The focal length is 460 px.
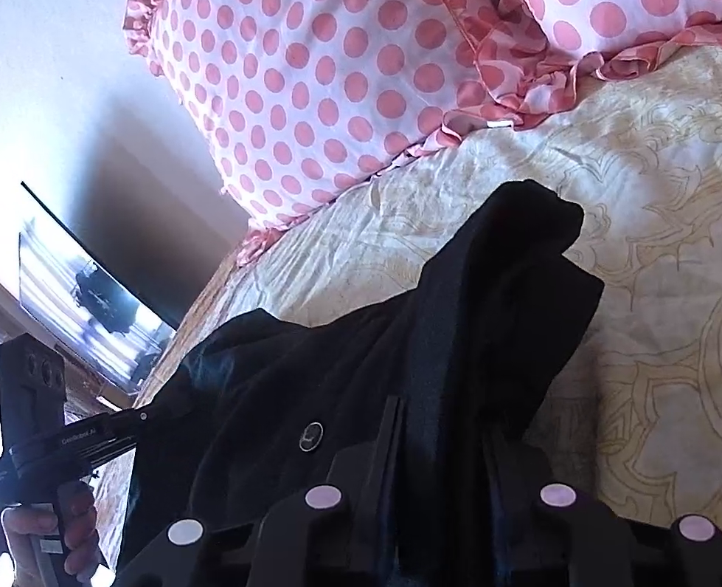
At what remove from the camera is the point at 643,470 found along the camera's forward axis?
11.0cm

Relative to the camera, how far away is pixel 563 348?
0.12 metres

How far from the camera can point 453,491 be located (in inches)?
3.61

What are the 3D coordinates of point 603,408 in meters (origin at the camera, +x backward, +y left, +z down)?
(-0.136, -0.082, 0.040)

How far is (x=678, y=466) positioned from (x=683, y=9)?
300mm

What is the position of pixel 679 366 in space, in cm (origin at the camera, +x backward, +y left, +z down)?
(-12.1, -10.4, 2.5)

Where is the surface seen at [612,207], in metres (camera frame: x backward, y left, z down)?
(-0.192, -0.120, -0.043)

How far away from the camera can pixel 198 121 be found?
583 millimetres

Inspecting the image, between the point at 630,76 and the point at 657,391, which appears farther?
the point at 630,76

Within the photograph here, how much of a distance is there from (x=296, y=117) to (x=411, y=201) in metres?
0.19

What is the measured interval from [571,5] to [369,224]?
0.25 metres

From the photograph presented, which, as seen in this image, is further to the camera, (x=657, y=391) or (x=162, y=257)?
(x=162, y=257)

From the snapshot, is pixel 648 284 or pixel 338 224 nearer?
pixel 648 284

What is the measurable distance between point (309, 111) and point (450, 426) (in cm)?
42.5

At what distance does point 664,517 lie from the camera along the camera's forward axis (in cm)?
9.6

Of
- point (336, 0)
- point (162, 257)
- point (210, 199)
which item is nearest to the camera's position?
point (336, 0)

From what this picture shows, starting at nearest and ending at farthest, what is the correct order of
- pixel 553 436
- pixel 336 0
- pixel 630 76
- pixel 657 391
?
pixel 657 391 < pixel 553 436 < pixel 630 76 < pixel 336 0

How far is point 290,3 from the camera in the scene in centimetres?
39.4

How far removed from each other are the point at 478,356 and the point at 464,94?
32.1 centimetres

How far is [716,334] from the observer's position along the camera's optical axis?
0.381 ft

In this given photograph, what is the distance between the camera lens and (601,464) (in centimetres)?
12.3

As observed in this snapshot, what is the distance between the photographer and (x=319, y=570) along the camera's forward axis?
65mm

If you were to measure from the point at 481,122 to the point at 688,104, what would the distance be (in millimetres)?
184
